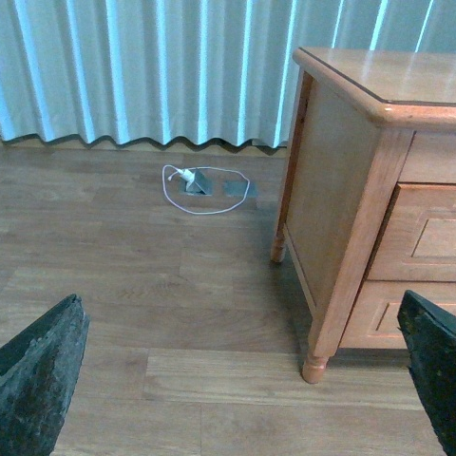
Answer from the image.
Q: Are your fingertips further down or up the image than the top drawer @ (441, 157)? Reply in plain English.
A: The fingertips are further down in the image.
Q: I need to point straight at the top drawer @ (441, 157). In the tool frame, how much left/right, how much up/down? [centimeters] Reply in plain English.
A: To center the top drawer @ (441, 157) on the tool axis, the gripper moves 26.4cm right and 6.9cm down.
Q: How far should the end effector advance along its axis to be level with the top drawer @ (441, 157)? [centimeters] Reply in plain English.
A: Depth-wise, along the approach, the top drawer @ (441, 157) lies in front of the fingers by 33.5cm.
